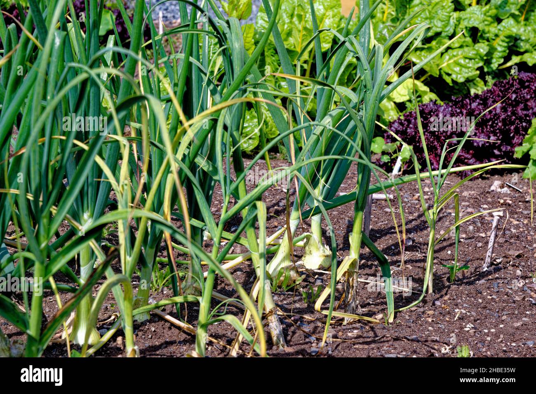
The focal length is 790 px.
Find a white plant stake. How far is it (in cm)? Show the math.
Position in the image: (492, 239)
Edges: (485, 270), (499, 210)
Size in the image = √((499 − 485)² + (270 − 210)²) = 62 px
Physical size ≈ 12.0 cm
Depth = focal length × physical size / size in the image = 790 × 12.0 / 62 = 152.9 cm
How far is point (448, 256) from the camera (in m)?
1.670
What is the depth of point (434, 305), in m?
1.444
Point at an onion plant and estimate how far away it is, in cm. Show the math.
Position in the image: (445, 199)
Edges: (418, 303), (487, 108)
Size in the image = √((487 − 418)² + (303 − 108)²) = 207 px
Physical size ≈ 36.0 cm
Depth = focal length × physical size / size in the image = 790 × 36.0 / 207 = 137.4 cm
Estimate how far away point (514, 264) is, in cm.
162.2
